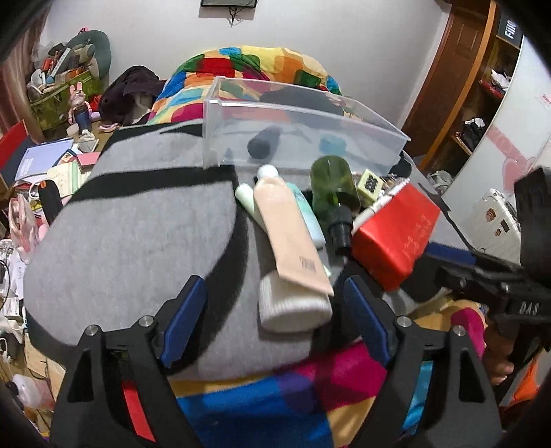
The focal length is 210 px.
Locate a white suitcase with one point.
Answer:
[496, 214]

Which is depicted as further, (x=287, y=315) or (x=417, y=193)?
(x=417, y=193)

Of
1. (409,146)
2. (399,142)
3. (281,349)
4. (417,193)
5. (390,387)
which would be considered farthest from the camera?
(409,146)

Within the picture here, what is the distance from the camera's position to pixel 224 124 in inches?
7.29

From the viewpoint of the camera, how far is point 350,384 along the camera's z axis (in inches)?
5.09

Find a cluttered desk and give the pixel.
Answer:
(52, 162)

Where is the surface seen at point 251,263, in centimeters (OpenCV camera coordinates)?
(-1.7, 2.9, 14.7)

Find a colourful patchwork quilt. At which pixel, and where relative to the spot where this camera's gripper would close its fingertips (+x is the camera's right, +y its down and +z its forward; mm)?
[262,65], offset (-60, -722, 616)

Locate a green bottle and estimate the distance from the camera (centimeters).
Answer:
[336,193], 16.5 centimeters

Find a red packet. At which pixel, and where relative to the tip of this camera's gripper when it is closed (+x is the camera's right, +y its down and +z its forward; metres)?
[396,238], offset (0.097, -0.022, 0.019)

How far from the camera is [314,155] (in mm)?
235

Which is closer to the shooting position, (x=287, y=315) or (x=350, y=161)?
(x=287, y=315)

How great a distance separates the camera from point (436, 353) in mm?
51

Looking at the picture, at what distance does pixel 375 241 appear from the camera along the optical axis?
146 mm

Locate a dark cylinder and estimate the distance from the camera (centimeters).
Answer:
[263,142], 21.1 centimeters

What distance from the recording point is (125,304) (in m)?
0.103

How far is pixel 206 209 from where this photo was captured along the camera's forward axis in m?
0.175

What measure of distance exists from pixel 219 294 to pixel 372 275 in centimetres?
11.7

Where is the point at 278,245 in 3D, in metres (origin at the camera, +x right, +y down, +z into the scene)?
(0.001, 0.012, 0.104)

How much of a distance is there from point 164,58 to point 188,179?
5.755ft

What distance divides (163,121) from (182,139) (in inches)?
10.86

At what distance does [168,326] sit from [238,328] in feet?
0.177

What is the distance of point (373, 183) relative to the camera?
0.673 ft
